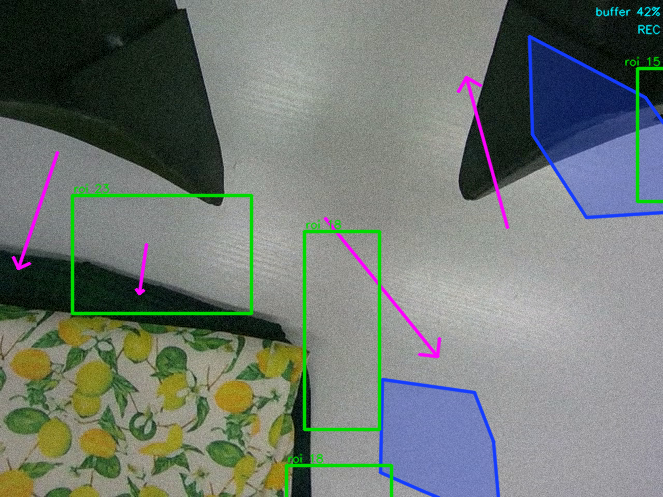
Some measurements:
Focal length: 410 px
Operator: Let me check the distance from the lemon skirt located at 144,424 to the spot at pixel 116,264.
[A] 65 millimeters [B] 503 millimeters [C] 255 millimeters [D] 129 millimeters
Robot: [D]
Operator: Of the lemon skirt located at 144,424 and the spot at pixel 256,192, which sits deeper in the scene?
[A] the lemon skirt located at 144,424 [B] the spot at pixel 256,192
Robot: [B]
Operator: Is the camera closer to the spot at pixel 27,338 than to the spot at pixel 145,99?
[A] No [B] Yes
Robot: [A]
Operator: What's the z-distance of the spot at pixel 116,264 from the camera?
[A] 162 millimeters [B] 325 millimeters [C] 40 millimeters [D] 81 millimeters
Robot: [B]
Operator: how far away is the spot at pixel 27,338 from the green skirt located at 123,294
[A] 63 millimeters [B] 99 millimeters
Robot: [A]
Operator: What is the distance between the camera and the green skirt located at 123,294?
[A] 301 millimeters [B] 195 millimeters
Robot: [A]
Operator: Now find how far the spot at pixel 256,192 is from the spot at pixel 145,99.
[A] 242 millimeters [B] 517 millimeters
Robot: [A]
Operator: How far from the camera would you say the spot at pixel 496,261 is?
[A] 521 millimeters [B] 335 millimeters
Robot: [B]
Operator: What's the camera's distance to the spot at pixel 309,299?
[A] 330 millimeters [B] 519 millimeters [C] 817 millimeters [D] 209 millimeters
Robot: [A]
